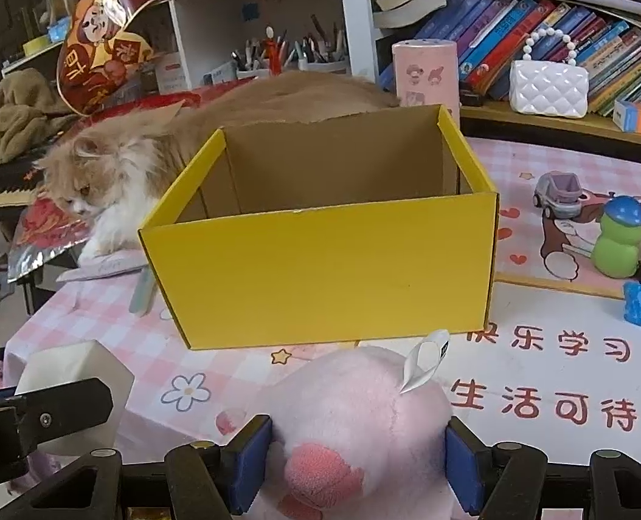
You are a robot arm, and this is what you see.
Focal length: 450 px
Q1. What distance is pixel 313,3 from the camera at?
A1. 922 millimetres

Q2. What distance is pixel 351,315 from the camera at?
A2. 324 millimetres

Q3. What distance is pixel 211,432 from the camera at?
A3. 287 millimetres

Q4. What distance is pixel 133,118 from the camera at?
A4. 542 millimetres

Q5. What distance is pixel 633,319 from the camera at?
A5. 304 millimetres

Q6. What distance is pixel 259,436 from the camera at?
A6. 111 millimetres

